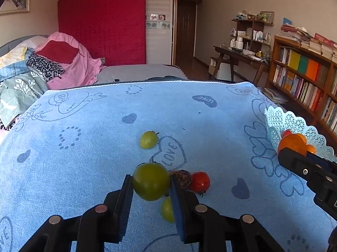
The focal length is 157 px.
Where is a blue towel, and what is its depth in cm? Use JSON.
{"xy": [76, 174], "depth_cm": 20.9}
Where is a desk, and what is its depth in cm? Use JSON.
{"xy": [237, 55], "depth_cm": 159.7}
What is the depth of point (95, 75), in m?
1.696
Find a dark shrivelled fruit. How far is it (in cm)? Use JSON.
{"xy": [183, 178], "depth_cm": 17.5}
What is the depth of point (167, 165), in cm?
23.1
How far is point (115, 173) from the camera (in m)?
0.217
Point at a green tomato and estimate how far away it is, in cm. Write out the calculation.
Location: (151, 181)
Opposite edges: (132, 182), (169, 182)
Apparent span = 169 − 132 = 37 px
Physical span ≈ 2.7 cm
Depth = focal length × physical span / apparent span = 157 × 2.7 / 37 = 11.5 cm
